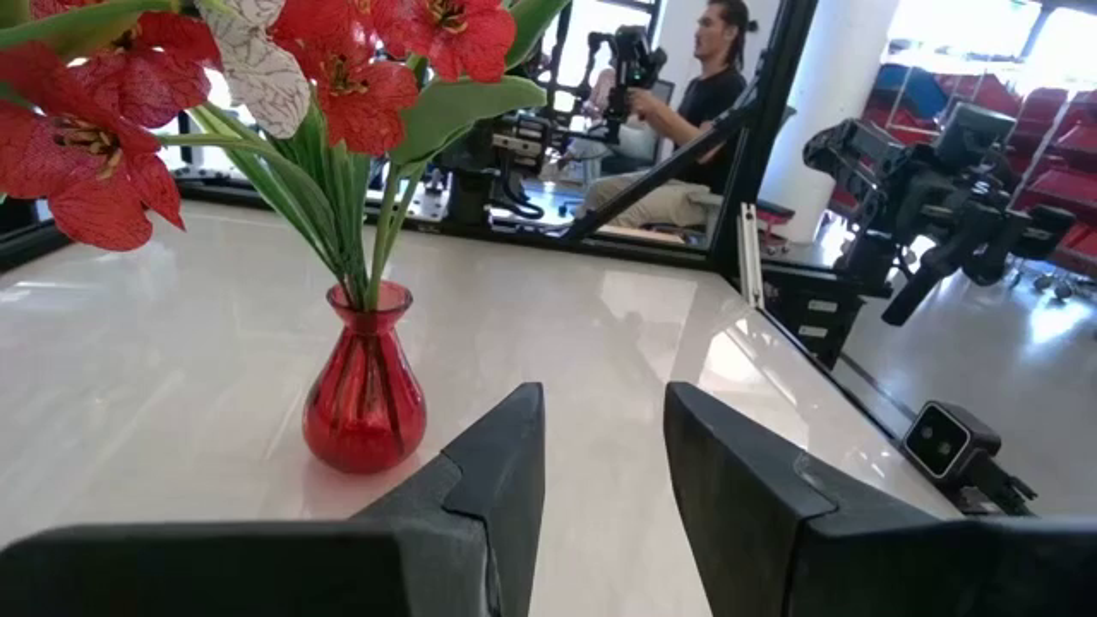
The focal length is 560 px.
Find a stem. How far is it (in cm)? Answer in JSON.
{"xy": [395, 170], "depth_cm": 20.8}
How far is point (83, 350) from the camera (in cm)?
36.8
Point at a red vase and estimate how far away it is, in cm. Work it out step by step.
Pixel: (364, 405)
Edges: (317, 377), (413, 377)
Span in the image = 413 - 317 = 96 px
True span: about 5.2 cm
Depth = focal length * true span / span in the image = 560 * 5.2 / 96 = 30.3 cm
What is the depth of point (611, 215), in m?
0.757
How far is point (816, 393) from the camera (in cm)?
51.7
